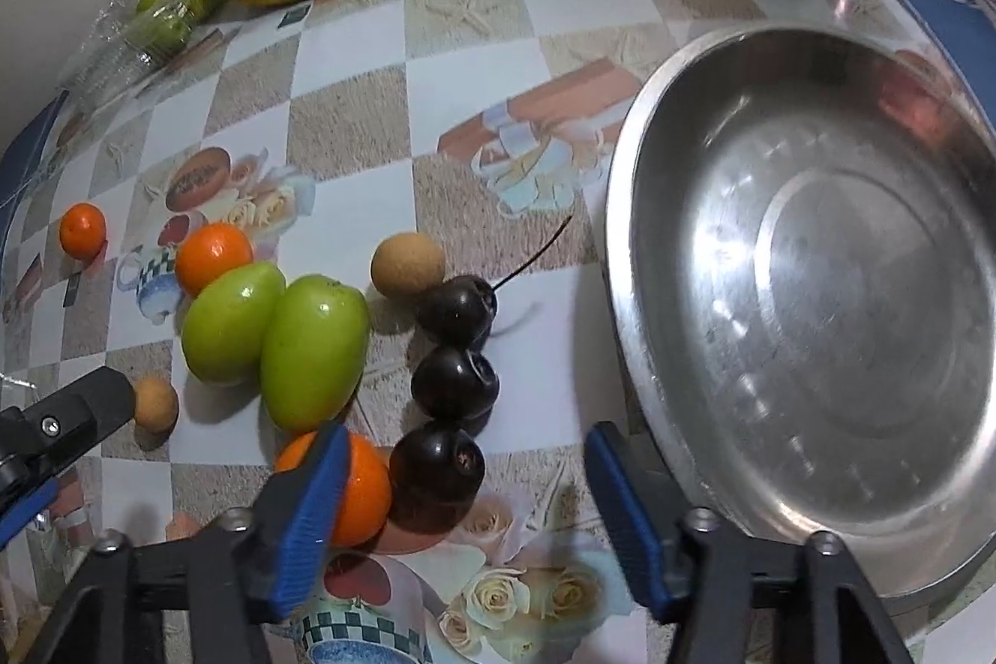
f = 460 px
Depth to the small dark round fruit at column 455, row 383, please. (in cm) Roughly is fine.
14
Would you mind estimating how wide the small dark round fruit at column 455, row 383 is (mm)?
27
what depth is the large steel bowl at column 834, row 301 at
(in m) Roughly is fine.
0.13
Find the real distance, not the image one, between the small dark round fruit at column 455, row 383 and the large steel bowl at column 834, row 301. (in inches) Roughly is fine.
6
